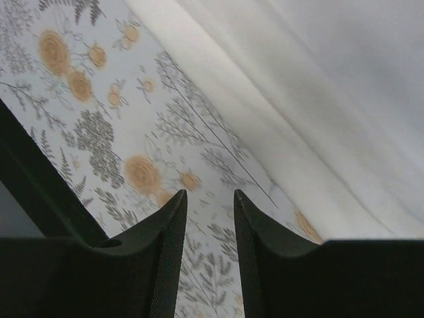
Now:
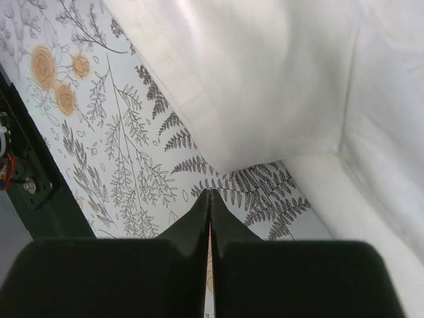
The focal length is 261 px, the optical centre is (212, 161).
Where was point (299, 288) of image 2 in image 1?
on the gripper
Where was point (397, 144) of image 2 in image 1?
out of view
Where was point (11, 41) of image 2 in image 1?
out of view
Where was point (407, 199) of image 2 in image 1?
out of view
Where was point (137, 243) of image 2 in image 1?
on the gripper
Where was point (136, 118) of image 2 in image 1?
out of view
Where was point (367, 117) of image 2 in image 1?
out of view
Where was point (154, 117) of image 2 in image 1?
out of view
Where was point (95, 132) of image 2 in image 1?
out of view
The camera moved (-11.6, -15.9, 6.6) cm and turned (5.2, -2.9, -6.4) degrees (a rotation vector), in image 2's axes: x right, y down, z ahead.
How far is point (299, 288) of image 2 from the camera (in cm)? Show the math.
Same point in image 1: it moves with the camera, so can't triangulate
Estimated depth ≈ 3.0 cm
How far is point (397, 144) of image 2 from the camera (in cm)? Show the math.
Same point in image 1: out of view, so can't triangulate
Estimated depth ≈ 12.6 cm
